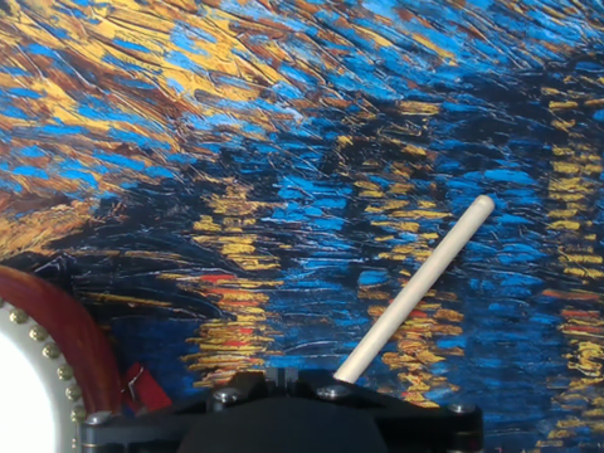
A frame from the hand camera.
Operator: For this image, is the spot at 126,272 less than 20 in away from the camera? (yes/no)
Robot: yes
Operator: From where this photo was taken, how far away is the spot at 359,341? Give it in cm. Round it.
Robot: 43
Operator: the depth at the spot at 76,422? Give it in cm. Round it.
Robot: 30
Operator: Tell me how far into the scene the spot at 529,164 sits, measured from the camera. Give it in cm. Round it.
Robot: 45
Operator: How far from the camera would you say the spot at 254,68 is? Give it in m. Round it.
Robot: 0.43
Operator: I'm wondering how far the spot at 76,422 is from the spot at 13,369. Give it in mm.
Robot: 43
